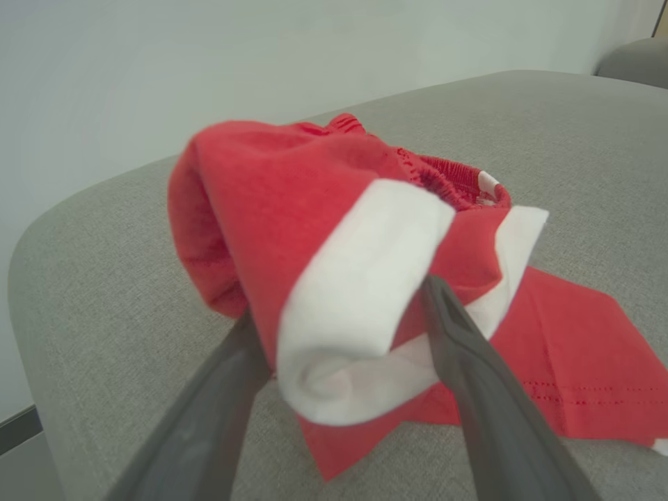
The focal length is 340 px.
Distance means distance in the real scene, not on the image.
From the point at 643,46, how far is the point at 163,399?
2044mm

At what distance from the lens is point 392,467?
0.106m

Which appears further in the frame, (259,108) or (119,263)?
(259,108)

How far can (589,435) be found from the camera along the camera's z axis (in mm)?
107

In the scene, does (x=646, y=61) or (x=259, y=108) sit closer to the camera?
(x=259, y=108)

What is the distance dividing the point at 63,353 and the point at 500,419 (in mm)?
192

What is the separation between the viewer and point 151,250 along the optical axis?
0.655 ft

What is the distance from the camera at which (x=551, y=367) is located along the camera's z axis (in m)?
0.116

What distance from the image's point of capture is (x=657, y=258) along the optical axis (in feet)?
0.607

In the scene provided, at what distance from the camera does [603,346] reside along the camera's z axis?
0.118 metres

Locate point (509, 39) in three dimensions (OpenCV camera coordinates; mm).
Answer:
(444, -538, 843)

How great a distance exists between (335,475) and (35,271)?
215 mm

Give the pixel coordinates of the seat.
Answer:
(618, 138)

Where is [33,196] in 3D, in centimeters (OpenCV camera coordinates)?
(-32.5, -5.8, 39.1)

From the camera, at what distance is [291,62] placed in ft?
1.704

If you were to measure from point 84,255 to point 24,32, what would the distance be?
279 millimetres

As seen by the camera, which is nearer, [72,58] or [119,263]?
[119,263]

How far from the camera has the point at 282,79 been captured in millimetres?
523
